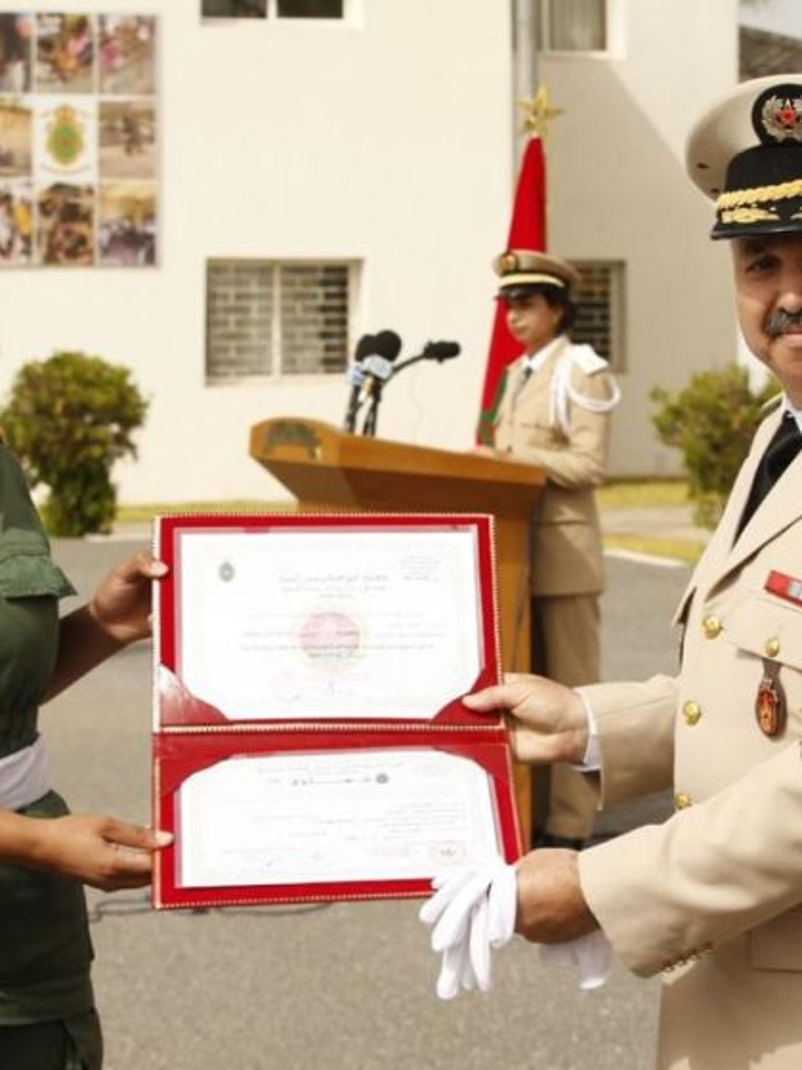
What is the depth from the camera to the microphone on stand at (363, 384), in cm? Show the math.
Opposite edges: (371, 333), (362, 436)
True span parallel to the image plane ≈ 38.1 cm
Span in the image = √((371 − 362)² + (436 − 333)²) = 103 px
Focal length ≈ 2280 px
Distance = focal length × true span ÷ span in the image = 2280 × 38.1 ÷ 103 = 843.4 cm
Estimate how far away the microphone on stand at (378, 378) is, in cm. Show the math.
Opposite edges: (378, 331), (375, 434)
True span parallel to the image plane ≈ 37.8 cm
Span in the image = √((378 − 375)² + (434 − 331)²) = 103 px
Distance = focal length × true span ÷ span in the image = 2280 × 37.8 ÷ 103 = 836.7 cm
